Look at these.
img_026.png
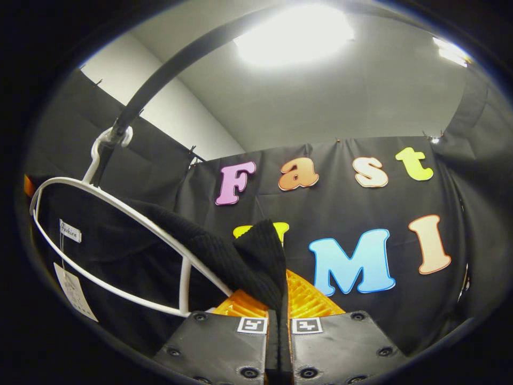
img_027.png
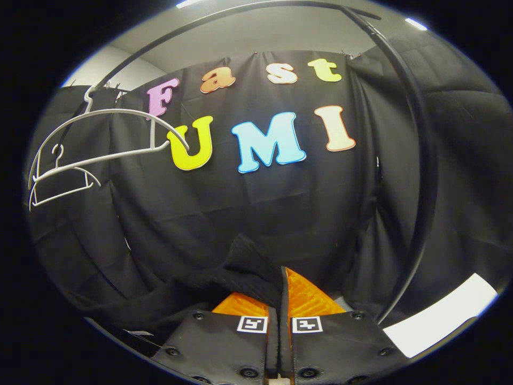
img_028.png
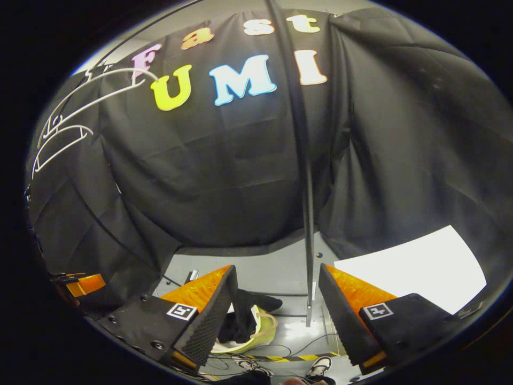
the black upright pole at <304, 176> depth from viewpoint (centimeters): 23.3
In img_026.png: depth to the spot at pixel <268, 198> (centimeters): 93.8
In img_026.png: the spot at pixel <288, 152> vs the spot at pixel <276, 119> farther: spot at pixel <276, 119>
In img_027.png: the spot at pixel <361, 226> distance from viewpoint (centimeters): 86.1
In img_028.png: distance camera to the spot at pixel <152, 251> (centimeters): 113.8
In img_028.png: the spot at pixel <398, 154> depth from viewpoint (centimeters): 53.5
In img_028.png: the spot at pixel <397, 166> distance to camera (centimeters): 55.4
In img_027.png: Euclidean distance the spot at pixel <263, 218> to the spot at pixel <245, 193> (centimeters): 17.1
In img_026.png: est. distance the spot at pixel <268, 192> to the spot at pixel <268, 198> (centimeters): 4.1
